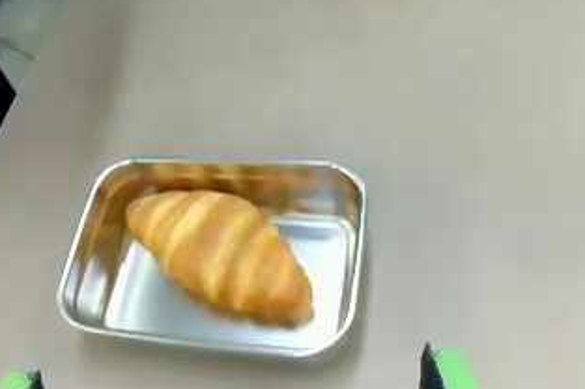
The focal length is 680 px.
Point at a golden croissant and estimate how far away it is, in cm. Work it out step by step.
Position in the image: (208, 238)
Edge pixels: (167, 193), (287, 326)
Span in the image = √((287 - 167)² + (326 - 193)²) = 179 px
Real span ≈ 11.9 cm
Distance = focal length × real span / span in the image = 680 × 11.9 / 179 = 45.2 cm
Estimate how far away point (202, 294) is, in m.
0.426
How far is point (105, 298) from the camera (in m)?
0.461
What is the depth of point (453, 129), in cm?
47.5
